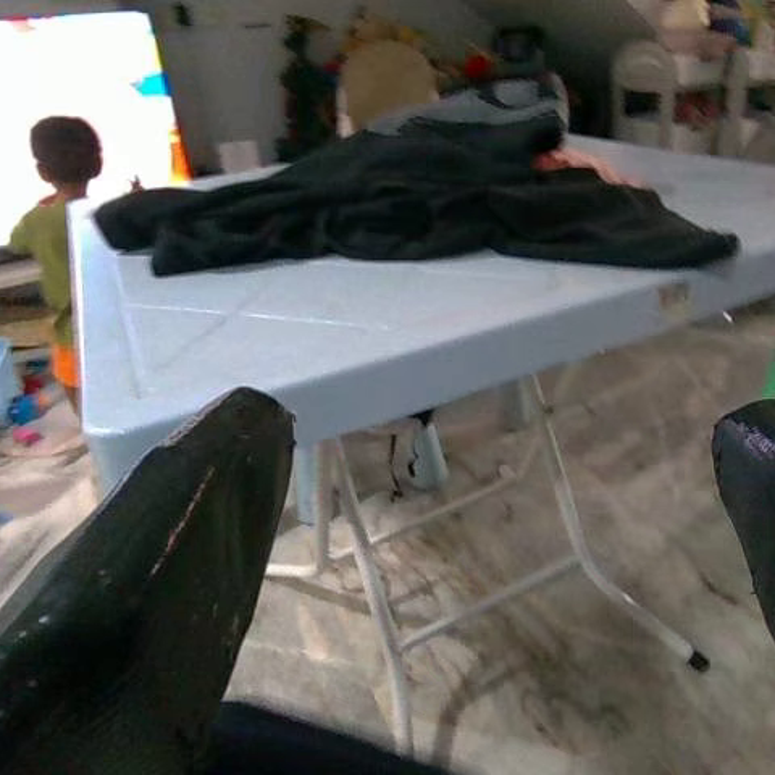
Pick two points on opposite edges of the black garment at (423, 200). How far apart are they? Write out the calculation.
Actual size ~ 49.6 cm
Endpoints: (103, 205), (657, 197)
Size in pixels = sqrt((657 - 103)**2 + (205 - 197)**2) = 554 px
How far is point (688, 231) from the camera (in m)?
0.456
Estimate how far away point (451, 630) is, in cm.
104.3
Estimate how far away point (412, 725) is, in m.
0.916
